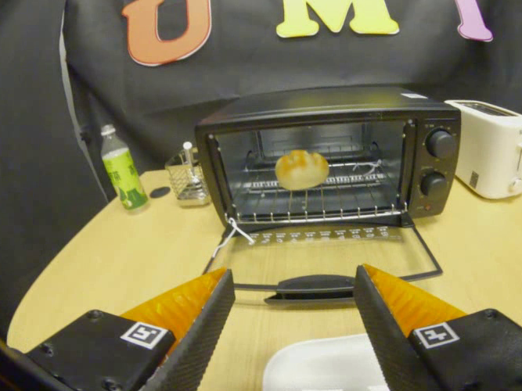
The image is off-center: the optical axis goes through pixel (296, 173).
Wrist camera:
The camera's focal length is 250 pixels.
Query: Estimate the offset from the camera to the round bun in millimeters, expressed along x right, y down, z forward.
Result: (7, -6, 345)
